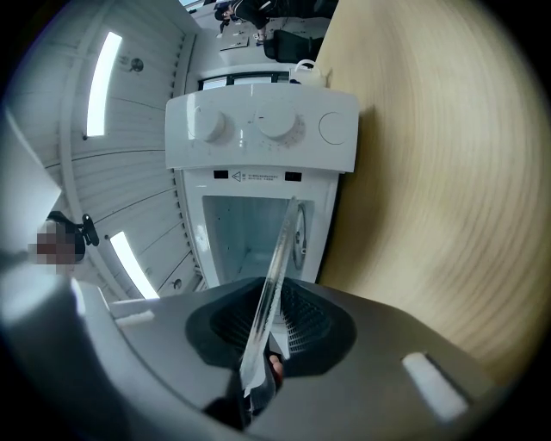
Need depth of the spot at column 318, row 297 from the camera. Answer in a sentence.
The spot at column 318, row 297 sits 0.070 m from the camera.
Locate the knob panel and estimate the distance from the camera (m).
column 259, row 130, 0.121 m
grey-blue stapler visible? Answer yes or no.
No.
